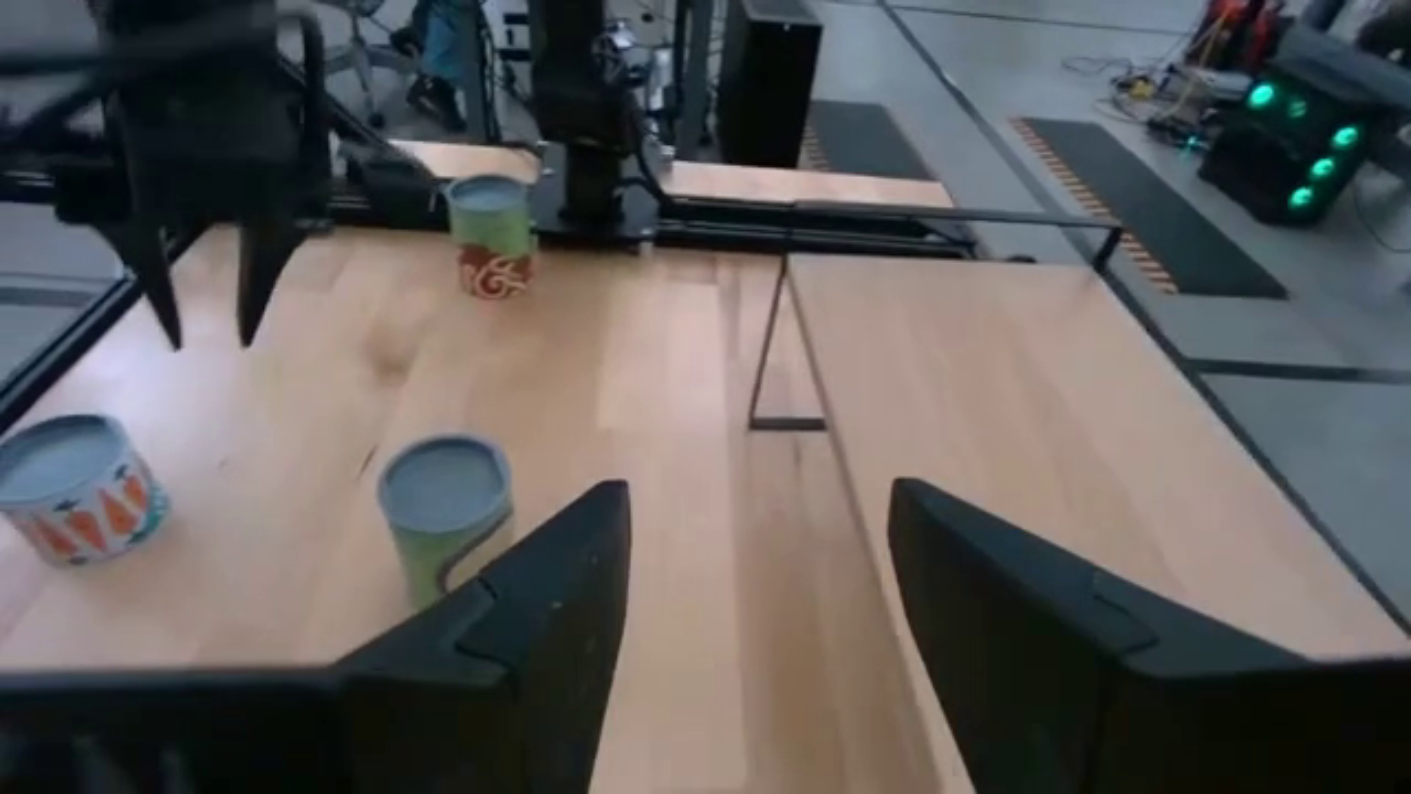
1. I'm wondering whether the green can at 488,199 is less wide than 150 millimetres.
yes
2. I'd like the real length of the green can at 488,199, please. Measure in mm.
about 102 millimetres
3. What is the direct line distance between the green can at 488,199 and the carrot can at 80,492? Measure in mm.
about 326 millimetres
